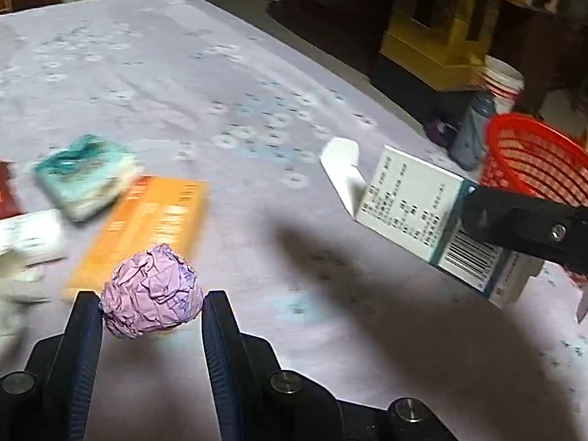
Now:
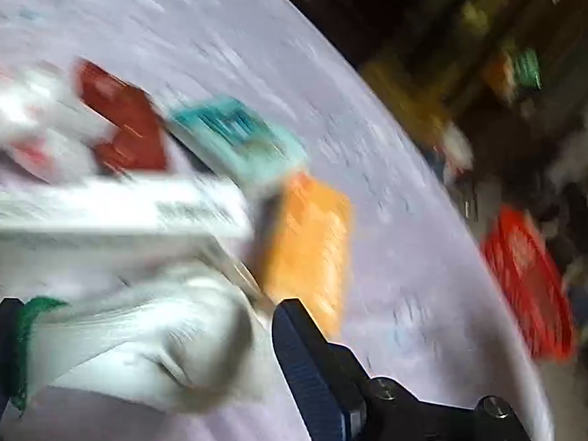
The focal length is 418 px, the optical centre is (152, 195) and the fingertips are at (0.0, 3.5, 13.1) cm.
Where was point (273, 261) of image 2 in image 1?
[83, 262]
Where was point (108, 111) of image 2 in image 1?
out of view
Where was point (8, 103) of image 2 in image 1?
out of view
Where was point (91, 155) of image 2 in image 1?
out of view
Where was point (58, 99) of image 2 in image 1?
out of view
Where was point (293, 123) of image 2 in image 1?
[183, 129]
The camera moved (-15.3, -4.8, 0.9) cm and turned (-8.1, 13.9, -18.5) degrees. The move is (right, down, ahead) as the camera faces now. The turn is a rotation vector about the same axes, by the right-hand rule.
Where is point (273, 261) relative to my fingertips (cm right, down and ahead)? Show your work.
In image 1: (83, 262)
Lens distortion: small
Corrected for the turn = (83, 262) rotated by (8.1, -13.9, 18.5) degrees = (-35, 162)
Parallax in x = -35 - 273 = -308 px
Pixels from centre = -35 - 152 = -187 px
Depth = (focal length × move right - pixels from centre × move ahead) / parallax = (418 × (-15.3) - (-187) × 0.9) / (-308) = (-6395.4 - (-168.3)) / (-308) = -6227.1 / (-308) = 20.2 cm
Right of the camera ≈ 6.1 cm
Down from the camera ≈ 3.3 cm
Offset = (right, down, depth) - fingertips = (6.1, 3.3, 20.2) - (0.0, 3.5, 13.1) = (6.1, -0.2, 7.1) cm
Between the fingers? no
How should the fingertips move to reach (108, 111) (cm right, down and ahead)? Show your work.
In image 1: out of view, so can't triangulate
Depth ≈ 21.8 cm
Right of the camera = (x - centre x) × depth / focal length = (108 - 152) × 21.8 / 418 = -2.3 cm
Down from the camera = (y - centre y) × depth / focal length = (111 - 195) × 21.8 / 418 = -4.4 cm
Offset = (right, down, depth) - fingertips = (-2.3, -4.4, 21.8) - (0.0, 3.5, 13.1) = (-2.3, -7.9, 8.7) cm
Between the fingers? no
